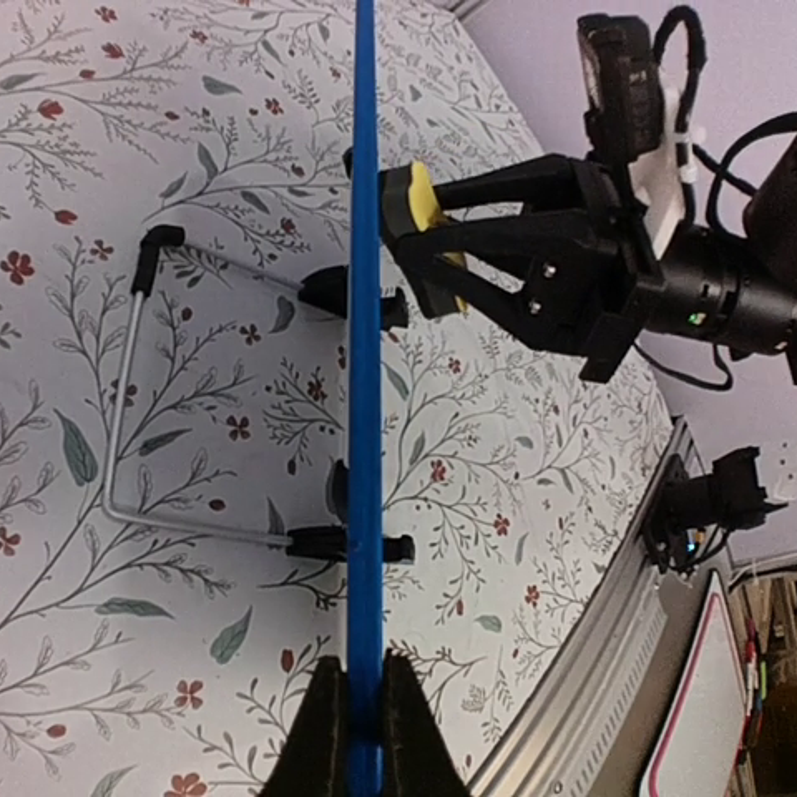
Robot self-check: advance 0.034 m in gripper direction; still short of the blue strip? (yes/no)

yes

